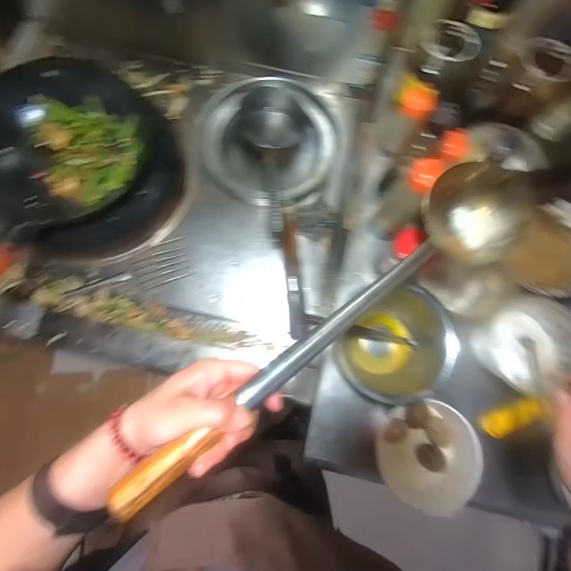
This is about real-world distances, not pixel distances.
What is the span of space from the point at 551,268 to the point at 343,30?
0.742m

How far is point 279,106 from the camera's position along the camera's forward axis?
70.5cm

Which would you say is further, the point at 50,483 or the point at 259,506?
the point at 259,506

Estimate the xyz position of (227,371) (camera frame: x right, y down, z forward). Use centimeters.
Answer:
(-5.5, 8.1, 29.4)

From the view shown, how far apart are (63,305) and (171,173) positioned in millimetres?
372

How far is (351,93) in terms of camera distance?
80.2 centimetres

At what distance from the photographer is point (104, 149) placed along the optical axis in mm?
688

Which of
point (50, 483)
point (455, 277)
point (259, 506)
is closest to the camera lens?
point (50, 483)

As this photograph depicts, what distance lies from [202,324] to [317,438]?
12.81 inches

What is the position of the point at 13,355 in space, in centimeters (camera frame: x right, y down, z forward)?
(-119.4, 30.5, 137.9)

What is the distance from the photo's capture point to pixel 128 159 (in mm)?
686

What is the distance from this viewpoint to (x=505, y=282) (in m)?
0.571

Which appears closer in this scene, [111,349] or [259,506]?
[259,506]

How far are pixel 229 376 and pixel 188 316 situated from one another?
43.1cm

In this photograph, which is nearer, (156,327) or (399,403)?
(399,403)

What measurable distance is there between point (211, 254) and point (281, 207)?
0.193 m

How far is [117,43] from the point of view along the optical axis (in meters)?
0.833

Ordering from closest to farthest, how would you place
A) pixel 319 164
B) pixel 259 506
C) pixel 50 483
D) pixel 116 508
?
pixel 116 508 < pixel 50 483 < pixel 259 506 < pixel 319 164

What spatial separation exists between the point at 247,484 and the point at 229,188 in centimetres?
58.1

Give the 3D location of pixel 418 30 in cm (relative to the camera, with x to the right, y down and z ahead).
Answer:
(26.1, -50.1, 61.9)

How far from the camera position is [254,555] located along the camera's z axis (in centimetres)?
24.0

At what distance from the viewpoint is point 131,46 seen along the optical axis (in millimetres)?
834

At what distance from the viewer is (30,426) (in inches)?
50.78
